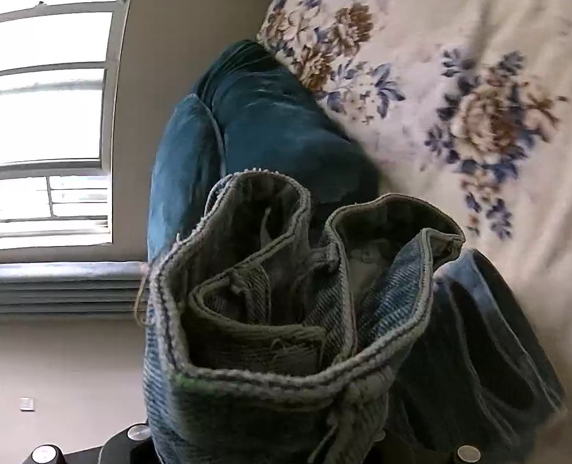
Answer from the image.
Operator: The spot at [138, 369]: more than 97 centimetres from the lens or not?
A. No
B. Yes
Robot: B.
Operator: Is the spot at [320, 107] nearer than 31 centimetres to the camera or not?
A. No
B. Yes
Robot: A.
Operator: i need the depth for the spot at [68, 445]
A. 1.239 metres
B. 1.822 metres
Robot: A.
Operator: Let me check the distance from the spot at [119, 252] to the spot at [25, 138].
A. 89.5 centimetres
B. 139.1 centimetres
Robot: A.
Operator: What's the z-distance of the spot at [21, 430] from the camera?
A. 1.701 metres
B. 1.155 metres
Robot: B.
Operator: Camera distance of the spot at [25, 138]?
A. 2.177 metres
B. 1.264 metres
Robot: B.
